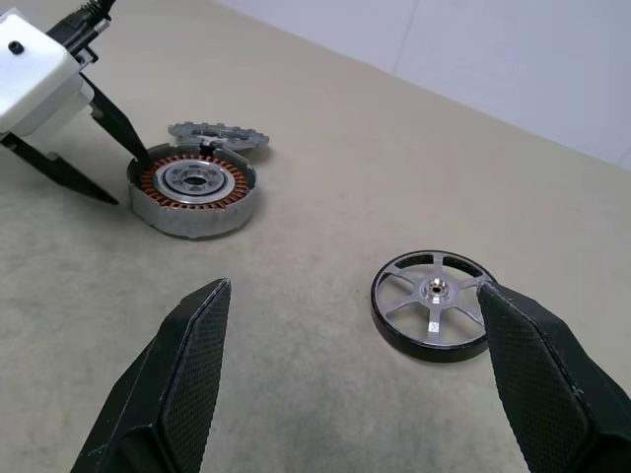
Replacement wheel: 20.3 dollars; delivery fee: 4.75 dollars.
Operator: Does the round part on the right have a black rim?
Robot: Yes, its outer rim is black.
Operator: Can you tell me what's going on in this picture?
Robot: Two robot grippers are over a beige surface holding some round mechanical parts, with one gripper reaching into a ring-shaped part with copper windings.
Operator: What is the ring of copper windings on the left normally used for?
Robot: Driving an electric motor
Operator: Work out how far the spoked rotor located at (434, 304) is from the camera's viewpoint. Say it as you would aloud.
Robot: Twenty-four centimetres.
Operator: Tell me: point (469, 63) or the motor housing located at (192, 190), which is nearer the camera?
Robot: The motor housing located at (192, 190).
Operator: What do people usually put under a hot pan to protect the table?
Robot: A trivet
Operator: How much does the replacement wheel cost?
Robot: The replacement wheel costs 20.3 dollars.
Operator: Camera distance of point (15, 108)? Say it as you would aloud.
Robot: Seventeen centimetres.
